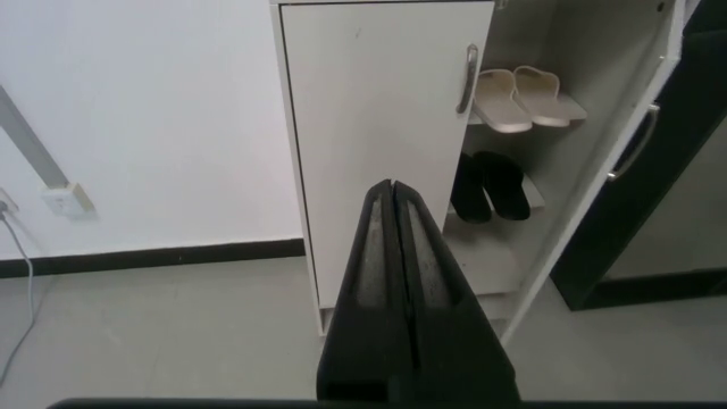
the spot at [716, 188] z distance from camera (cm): 81.5
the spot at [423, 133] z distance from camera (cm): 60.4
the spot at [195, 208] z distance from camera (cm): 106.1
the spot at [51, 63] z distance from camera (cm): 77.0
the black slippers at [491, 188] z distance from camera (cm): 88.8
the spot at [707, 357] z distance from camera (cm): 104.0
